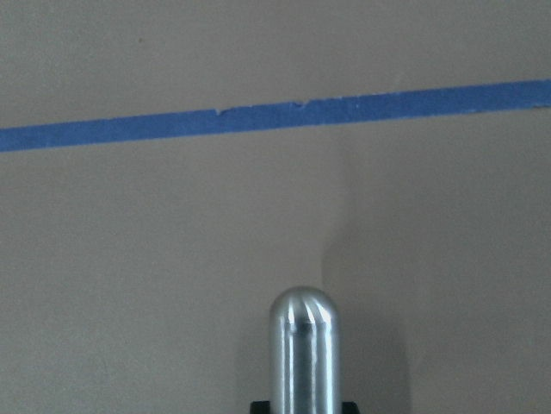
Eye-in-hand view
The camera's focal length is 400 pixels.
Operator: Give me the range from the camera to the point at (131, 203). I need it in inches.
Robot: 6.7 in
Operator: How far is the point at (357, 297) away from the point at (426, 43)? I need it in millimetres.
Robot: 101 mm
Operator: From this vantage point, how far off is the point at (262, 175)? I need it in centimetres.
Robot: 16.1 cm
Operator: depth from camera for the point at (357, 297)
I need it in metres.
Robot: 0.163 m
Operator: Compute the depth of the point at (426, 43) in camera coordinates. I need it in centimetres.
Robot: 14.8 cm
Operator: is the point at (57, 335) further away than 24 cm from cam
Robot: no
